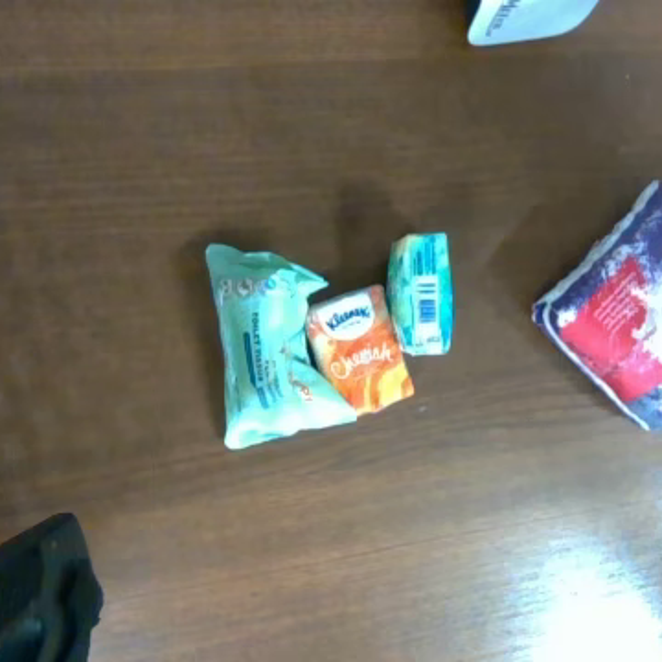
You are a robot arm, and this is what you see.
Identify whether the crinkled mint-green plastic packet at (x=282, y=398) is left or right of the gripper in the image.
Left.
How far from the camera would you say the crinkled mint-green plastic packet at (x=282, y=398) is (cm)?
35 cm.
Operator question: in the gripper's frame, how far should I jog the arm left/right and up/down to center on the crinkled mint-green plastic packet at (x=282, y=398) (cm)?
6 cm to the left; 12 cm down.
